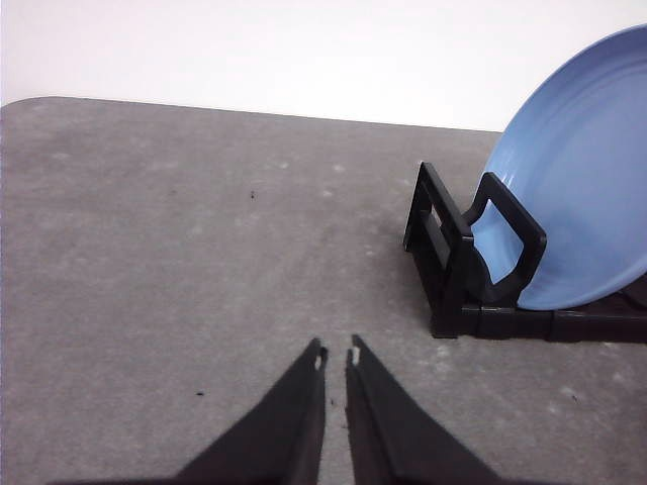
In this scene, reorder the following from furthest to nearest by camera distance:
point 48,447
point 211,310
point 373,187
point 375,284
point 373,187 > point 375,284 > point 211,310 > point 48,447

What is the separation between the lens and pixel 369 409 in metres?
0.087

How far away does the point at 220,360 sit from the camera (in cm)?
27.6

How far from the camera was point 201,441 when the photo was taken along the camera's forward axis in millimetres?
229

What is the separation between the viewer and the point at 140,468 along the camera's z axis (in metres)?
0.214

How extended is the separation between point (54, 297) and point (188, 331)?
0.321 feet

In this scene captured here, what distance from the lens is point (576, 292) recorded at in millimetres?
280

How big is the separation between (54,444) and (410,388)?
18.7cm

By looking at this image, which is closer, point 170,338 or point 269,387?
point 269,387

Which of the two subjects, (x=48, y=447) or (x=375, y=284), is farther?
(x=375, y=284)

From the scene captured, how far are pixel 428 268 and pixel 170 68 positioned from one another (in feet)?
1.732

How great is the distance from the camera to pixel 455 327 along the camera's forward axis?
1.016 feet

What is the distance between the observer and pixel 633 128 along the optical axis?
308 mm

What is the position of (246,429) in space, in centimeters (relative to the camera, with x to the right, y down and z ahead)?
(-1.6, 3.3, 8.1)

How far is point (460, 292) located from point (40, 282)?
28.6 centimetres

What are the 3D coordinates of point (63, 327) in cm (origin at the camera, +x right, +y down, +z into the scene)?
(-16.9, 5.3, 28.6)

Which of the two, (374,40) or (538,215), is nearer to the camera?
(538,215)

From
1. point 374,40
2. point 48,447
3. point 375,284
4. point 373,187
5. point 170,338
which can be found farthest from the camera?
point 374,40

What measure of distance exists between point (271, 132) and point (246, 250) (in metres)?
0.305

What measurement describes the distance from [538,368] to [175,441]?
22.1 centimetres

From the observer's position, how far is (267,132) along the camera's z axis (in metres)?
0.639

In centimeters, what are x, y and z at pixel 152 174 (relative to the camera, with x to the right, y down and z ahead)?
(-19.5, -7.2, 48.7)

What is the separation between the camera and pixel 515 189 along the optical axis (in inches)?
15.64
